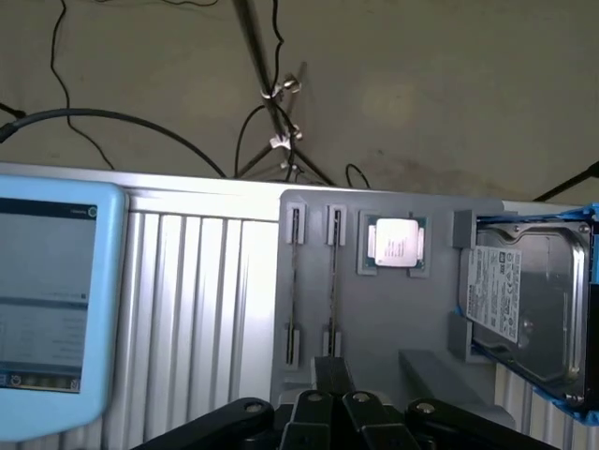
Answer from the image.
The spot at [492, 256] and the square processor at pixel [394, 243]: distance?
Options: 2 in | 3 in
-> 3 in
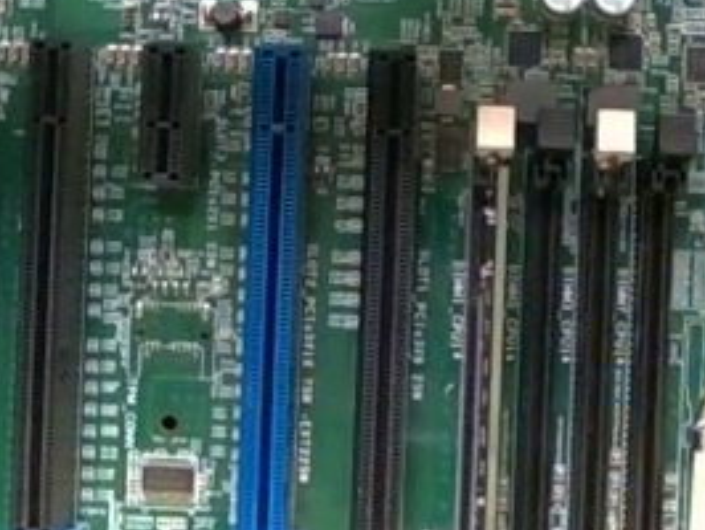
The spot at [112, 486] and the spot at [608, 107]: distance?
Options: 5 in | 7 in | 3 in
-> 5 in
